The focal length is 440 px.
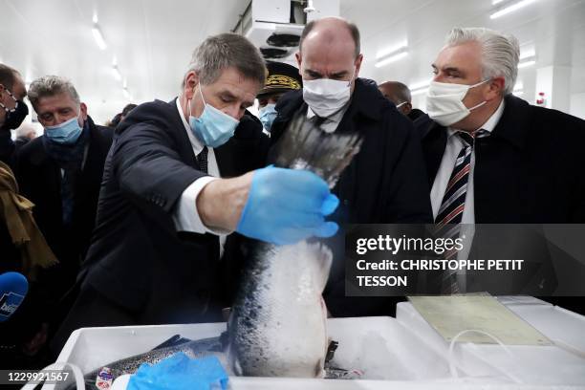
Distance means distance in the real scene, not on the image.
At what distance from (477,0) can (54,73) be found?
1082 cm

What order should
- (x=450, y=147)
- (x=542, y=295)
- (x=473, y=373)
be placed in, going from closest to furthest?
(x=473, y=373)
(x=542, y=295)
(x=450, y=147)

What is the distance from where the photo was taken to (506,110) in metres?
1.63

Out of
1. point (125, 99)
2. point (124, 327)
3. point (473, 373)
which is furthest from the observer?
point (125, 99)

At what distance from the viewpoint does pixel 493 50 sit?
5.53 feet

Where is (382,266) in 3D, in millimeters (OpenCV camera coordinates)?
(261, 206, 1279)

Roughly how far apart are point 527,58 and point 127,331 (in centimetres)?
1122

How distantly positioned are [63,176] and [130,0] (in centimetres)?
499

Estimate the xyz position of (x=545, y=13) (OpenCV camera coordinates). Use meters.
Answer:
(3.96, -2.83, 6.92)

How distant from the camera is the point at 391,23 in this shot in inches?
293

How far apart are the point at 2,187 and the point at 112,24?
261 inches

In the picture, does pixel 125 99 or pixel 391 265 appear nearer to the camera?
pixel 391 265

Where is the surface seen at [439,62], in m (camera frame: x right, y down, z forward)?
(0.59, -0.53, 1.78)

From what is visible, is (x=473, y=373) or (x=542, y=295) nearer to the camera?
(x=473, y=373)

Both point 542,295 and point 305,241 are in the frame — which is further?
point 542,295

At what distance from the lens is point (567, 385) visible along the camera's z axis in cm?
63

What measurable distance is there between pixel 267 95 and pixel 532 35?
25.1 feet

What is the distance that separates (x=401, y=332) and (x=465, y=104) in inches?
42.0

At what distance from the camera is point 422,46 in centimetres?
877

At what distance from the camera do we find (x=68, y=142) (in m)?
2.39

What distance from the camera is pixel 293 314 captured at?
71 centimetres

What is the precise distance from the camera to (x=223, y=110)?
1.33 m

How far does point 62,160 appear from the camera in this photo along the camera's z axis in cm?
236
